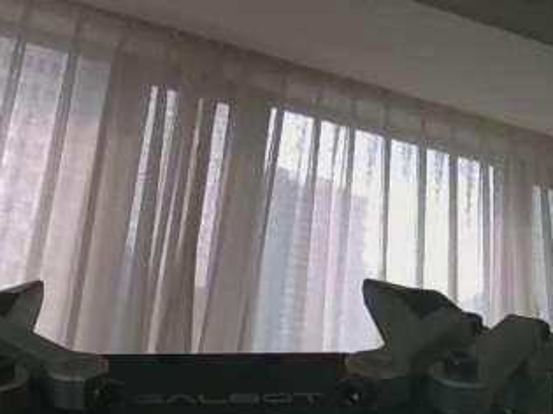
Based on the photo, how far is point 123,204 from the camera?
252.6cm

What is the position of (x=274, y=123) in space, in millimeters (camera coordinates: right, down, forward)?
(-11, -350, 2890)

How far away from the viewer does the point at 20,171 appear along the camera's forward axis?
237.0cm

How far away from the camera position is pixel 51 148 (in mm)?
2428

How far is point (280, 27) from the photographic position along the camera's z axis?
241.0 cm

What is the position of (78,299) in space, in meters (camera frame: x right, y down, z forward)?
(-0.696, 0.324, 2.402)

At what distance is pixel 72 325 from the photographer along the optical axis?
2.38 metres

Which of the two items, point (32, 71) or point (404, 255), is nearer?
point (32, 71)

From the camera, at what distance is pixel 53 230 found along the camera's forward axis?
239.6 centimetres

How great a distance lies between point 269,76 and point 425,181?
0.84 meters

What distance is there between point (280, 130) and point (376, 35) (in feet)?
2.13

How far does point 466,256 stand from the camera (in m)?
3.19

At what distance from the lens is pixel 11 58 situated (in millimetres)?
2405

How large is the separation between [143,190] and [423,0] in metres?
1.18

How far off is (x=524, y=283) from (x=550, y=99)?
0.92 meters

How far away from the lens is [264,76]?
2.90 meters

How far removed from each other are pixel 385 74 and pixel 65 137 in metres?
1.26

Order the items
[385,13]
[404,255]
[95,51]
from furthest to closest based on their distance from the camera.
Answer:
[404,255] > [95,51] > [385,13]

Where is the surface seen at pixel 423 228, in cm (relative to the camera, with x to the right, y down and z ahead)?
(62.0, 8.4, 311.9)

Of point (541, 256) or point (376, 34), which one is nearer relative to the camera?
point (376, 34)

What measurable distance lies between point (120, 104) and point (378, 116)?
3.852 ft

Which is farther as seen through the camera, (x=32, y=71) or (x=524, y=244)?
(x=524, y=244)

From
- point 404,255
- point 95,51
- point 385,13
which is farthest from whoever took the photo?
point 404,255
